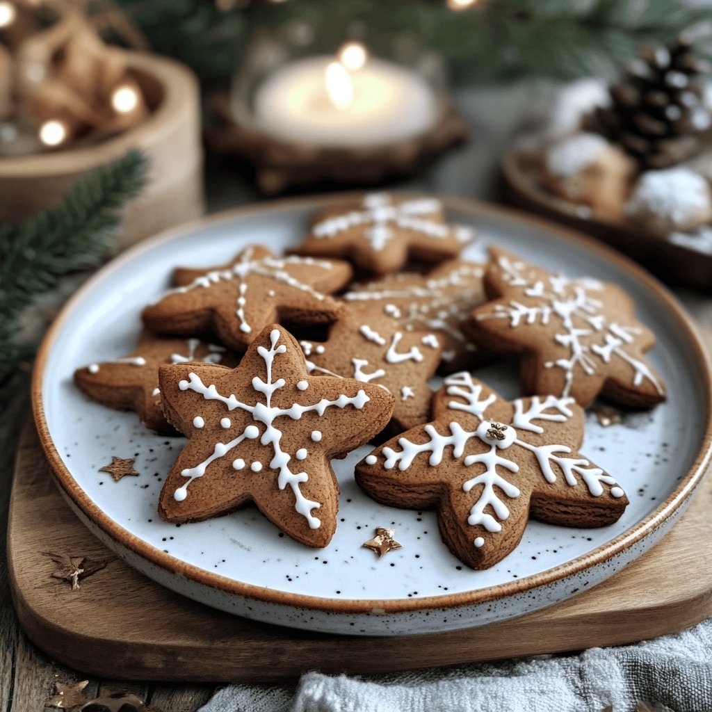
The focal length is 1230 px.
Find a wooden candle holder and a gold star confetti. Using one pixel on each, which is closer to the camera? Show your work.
Wooden candle holder: at (326, 160), depth ~ 55.6 cm
Gold star confetti: at (75, 567), depth ~ 36.4 cm
Depths: 36.4 < 55.6
Answer: gold star confetti
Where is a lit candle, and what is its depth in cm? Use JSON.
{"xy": [345, 101], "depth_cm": 57.4}
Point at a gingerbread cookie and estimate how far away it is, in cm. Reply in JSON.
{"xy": [493, 470], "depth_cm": 36.7}
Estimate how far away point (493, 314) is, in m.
0.416
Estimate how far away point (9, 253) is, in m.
0.439
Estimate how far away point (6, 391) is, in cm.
44.7
